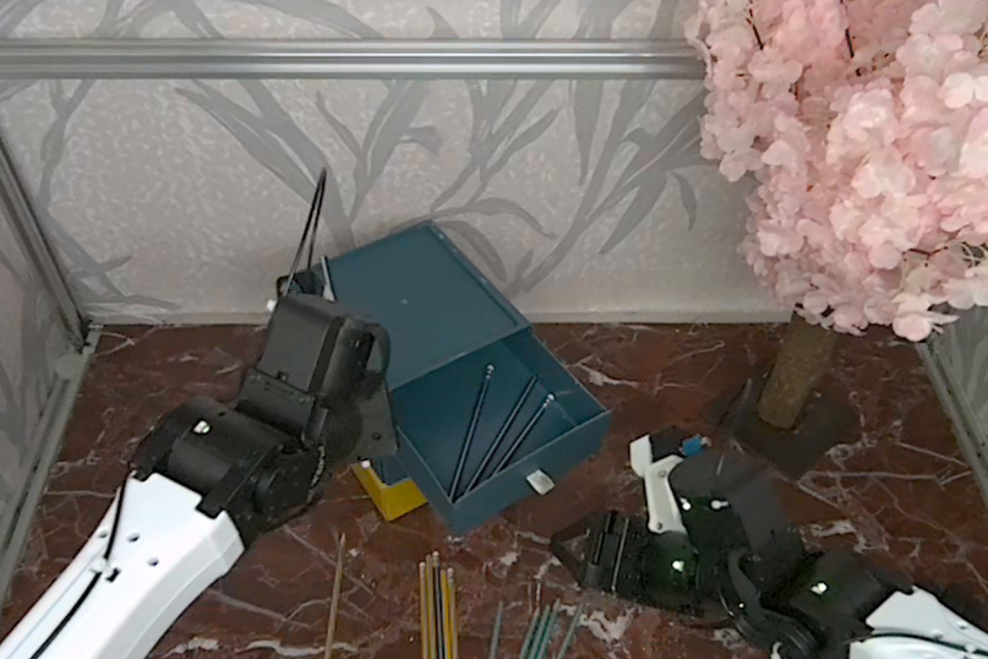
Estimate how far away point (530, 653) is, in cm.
92.4
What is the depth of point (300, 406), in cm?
54.8
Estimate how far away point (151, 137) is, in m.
1.05
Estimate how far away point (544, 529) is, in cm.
102.9
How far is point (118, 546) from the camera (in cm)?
47.0
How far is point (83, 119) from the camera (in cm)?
103.1
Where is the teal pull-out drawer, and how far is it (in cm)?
(486, 426), 92.5 cm
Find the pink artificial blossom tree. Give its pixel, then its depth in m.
(911, 96), 0.622 m
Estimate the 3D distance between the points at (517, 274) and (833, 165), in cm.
56.6
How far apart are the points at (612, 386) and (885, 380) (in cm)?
35.7
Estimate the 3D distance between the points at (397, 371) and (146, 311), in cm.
55.1
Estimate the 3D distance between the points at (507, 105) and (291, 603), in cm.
60.4
